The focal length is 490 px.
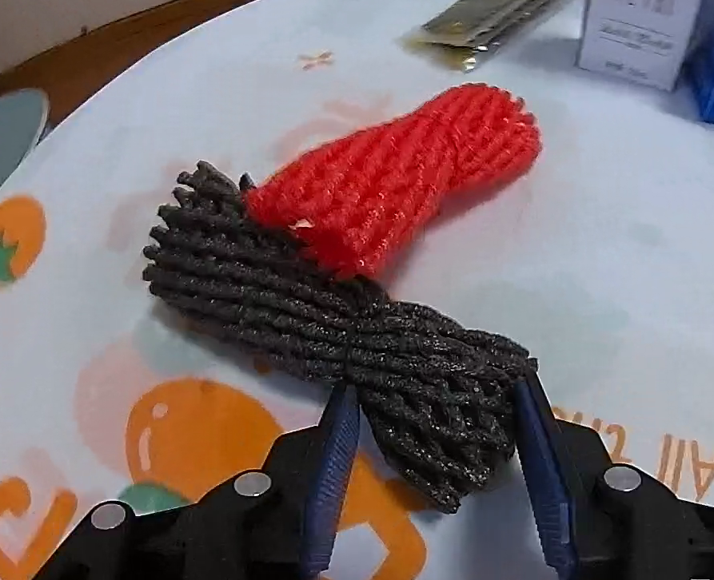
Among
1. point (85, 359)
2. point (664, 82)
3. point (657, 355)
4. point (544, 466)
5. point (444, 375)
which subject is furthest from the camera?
point (664, 82)

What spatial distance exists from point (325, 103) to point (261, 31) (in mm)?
92

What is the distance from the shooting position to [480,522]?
115 mm

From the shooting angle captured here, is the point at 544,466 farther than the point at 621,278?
No

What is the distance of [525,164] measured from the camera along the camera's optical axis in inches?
6.61

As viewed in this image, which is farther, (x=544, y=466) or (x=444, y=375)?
(x=444, y=375)

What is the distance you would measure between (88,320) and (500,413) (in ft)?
0.480

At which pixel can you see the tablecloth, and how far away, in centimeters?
(676, 303), 13.9 centimeters

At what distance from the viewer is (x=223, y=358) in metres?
0.153

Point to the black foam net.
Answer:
(340, 317)

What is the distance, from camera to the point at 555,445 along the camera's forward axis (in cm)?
8.1

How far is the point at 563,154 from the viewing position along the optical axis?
0.184 meters

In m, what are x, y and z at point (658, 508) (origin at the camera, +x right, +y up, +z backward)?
(0.045, -0.035, -0.060)

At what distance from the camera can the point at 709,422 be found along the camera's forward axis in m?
0.115

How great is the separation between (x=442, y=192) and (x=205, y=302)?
0.079 m

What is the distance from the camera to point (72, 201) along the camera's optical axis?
0.653 ft

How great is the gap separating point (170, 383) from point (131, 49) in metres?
1.957

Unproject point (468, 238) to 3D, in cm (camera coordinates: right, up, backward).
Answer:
(3.8, 1.8, -16.6)

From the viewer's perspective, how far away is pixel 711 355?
0.414 ft
